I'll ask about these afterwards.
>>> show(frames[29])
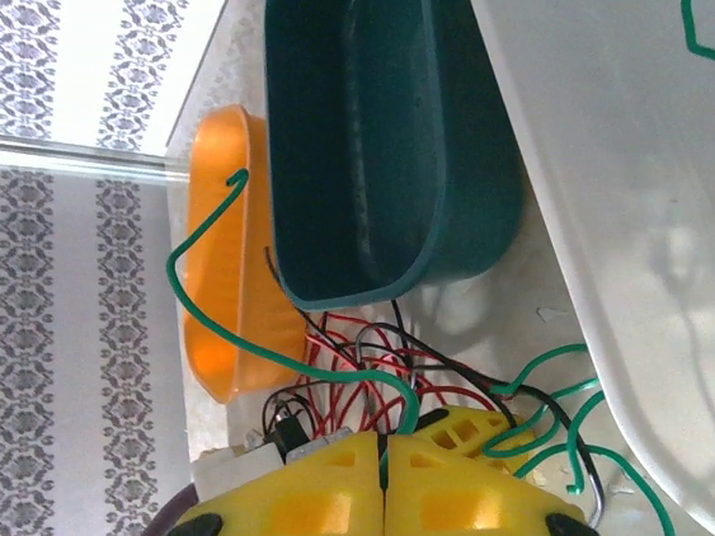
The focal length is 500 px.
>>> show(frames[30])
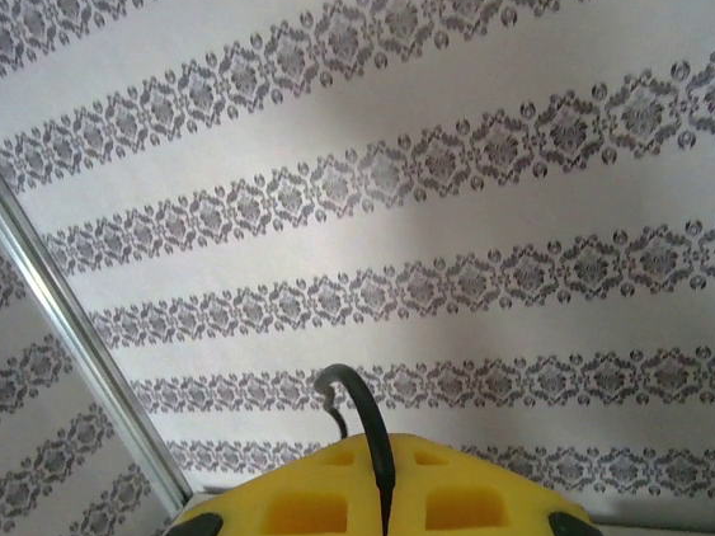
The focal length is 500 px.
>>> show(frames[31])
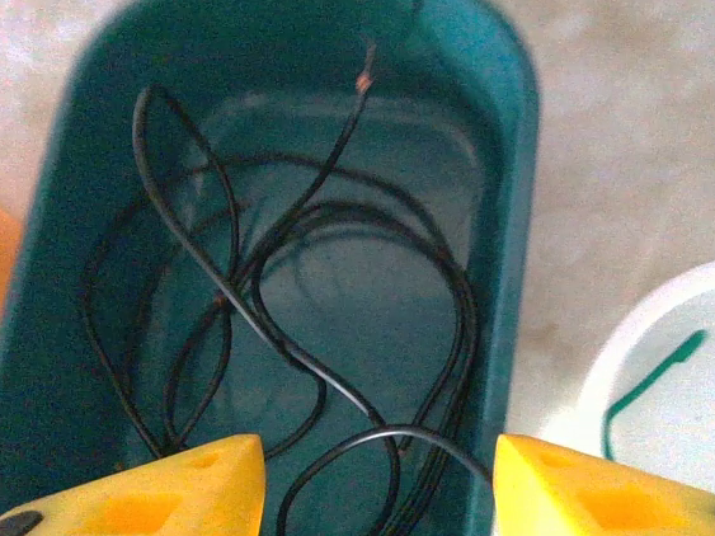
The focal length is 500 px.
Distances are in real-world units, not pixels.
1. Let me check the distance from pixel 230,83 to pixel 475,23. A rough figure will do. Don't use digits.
four inches
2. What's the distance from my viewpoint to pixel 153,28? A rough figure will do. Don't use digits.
seven inches
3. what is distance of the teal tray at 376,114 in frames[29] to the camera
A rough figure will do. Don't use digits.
thirteen inches
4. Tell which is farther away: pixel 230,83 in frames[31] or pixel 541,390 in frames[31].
pixel 230,83 in frames[31]
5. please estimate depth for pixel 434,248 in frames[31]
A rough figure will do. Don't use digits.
eight inches
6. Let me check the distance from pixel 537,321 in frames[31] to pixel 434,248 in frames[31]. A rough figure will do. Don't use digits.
two inches
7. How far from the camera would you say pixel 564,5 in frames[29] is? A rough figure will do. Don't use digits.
eight inches
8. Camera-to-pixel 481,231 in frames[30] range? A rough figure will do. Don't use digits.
twenty inches
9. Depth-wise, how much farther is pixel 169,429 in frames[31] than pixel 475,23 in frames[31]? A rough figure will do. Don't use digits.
two inches
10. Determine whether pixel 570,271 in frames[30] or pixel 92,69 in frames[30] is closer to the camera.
pixel 570,271 in frames[30]
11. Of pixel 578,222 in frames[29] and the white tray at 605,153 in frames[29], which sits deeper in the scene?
the white tray at 605,153 in frames[29]
